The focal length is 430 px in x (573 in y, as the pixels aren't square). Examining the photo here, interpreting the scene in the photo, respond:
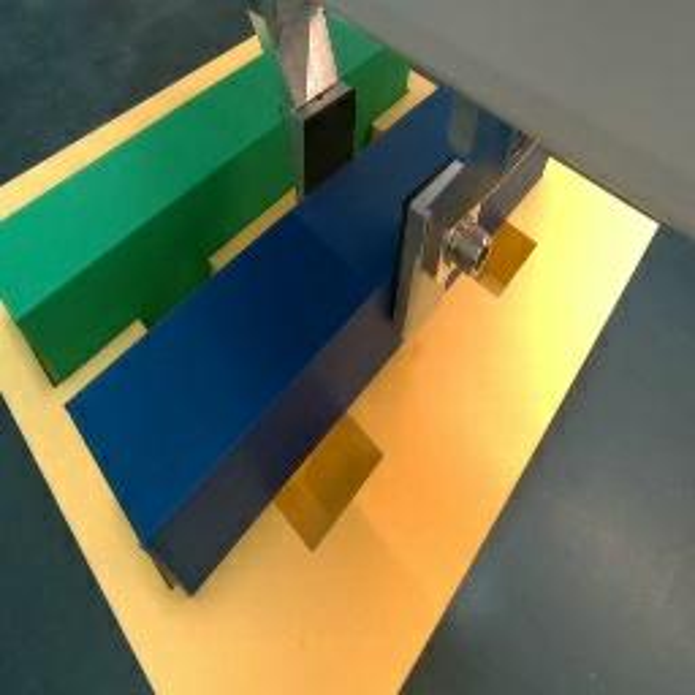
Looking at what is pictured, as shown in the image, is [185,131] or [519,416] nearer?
[519,416]

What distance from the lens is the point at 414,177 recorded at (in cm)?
14.3

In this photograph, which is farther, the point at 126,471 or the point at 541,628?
the point at 541,628

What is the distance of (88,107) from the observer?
0.282 m

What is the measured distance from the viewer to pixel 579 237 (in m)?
0.184

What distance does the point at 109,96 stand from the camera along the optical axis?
28.8 cm

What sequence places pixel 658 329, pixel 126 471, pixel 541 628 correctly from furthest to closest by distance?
pixel 658 329, pixel 541 628, pixel 126 471

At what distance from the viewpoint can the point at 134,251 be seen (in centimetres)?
14.9

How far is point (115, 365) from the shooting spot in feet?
0.345

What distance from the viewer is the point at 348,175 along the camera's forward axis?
0.470ft

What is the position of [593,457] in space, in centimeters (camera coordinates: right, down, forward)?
(11.8, 3.7, 19.6)

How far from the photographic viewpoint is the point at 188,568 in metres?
0.107

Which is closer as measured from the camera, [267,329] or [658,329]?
[267,329]

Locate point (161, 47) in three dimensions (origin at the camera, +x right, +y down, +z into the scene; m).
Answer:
(-0.129, -0.164, 0.304)

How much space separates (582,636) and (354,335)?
5.19 inches

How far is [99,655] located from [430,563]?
0.418 ft

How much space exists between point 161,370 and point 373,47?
0.524ft

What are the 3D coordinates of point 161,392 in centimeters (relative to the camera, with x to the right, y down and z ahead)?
(-4.3, 0.8, 10.2)

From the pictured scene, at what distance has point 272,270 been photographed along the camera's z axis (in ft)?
0.401

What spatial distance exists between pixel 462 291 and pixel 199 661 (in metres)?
0.131

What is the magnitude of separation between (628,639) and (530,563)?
0.127ft

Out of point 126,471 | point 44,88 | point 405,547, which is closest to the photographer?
point 126,471

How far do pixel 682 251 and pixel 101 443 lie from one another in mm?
315
